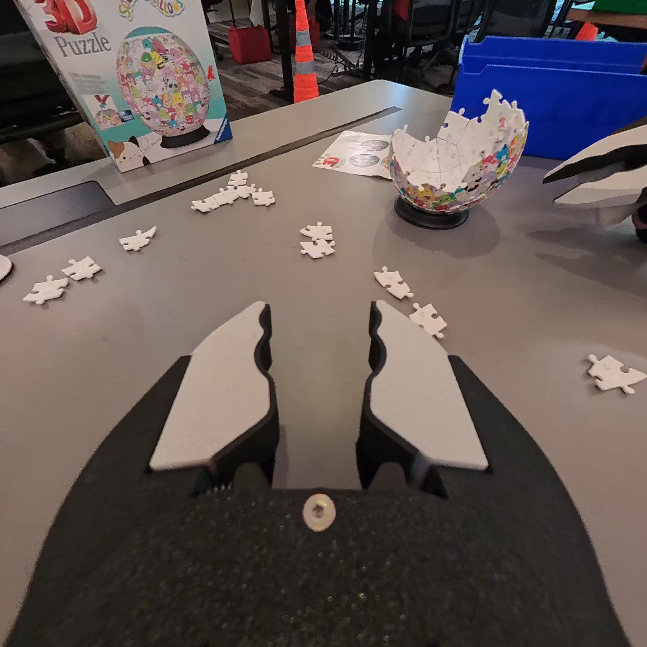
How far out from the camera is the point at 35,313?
250mm

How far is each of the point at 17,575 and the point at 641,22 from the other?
6.372ft

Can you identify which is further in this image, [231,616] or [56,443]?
[56,443]

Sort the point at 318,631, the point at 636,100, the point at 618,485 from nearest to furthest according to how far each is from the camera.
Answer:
the point at 318,631
the point at 618,485
the point at 636,100

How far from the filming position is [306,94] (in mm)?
1646

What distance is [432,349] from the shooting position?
0.094 meters

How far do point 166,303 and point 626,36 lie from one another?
6.173 feet

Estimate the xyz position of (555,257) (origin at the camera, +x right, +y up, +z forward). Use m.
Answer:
(0.247, 0.070, 0.289)

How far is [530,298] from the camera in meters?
0.257

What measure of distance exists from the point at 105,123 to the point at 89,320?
300 millimetres

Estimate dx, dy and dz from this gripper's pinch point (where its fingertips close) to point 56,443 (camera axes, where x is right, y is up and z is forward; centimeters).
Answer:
(-17.9, -9.1, 4.0)

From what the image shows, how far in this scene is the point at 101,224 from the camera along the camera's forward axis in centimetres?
33.0

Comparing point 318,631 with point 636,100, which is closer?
point 318,631

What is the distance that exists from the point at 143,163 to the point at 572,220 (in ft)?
1.953

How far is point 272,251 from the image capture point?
0.300m

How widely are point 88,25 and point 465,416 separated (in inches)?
20.65

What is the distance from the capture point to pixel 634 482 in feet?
0.551

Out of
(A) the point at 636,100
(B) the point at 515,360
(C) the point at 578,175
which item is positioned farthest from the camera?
(A) the point at 636,100

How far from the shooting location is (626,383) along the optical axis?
0.671ft

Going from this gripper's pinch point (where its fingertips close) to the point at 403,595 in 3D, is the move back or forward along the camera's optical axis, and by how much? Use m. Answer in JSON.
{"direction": "back", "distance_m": 0.103}

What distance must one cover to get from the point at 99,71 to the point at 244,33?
4266 millimetres

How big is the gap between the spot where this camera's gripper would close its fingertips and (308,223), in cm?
21.8

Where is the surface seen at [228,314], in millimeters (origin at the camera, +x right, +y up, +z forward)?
(-87, 8, 248)

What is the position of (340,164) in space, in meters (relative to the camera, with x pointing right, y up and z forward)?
(0.027, 0.245, 0.418)

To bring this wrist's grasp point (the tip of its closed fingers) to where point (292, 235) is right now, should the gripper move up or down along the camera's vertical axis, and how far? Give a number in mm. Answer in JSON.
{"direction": "up", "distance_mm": 93}

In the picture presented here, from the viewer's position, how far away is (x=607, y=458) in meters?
0.176
